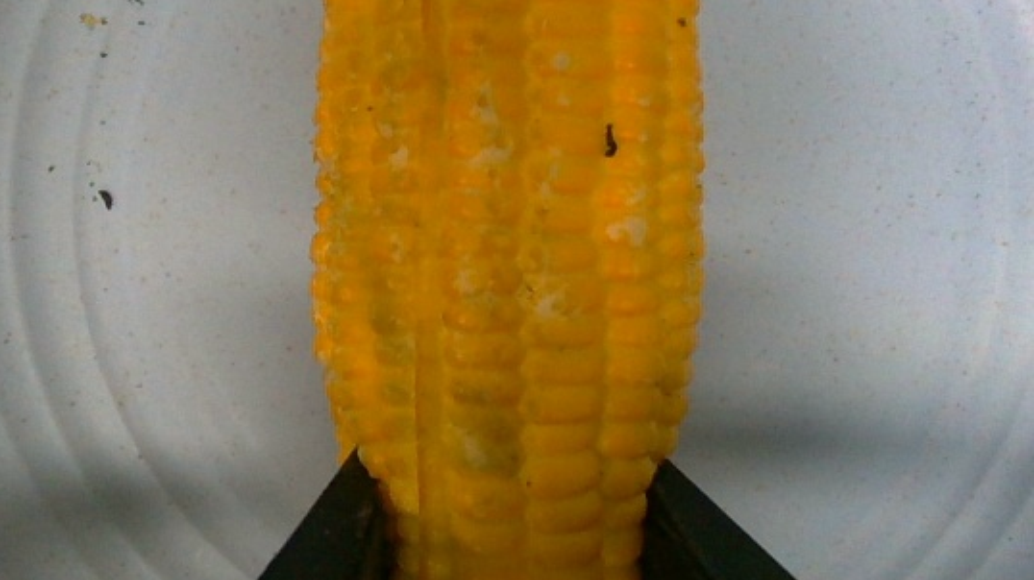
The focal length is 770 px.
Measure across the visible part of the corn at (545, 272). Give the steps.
Physical span ≈ 4.3 cm
Endpoints: (316, 272), (698, 272)
Span in the image = 698 − 316 = 382 px
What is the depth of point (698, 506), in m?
0.082
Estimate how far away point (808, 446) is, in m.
0.131
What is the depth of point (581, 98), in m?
0.077
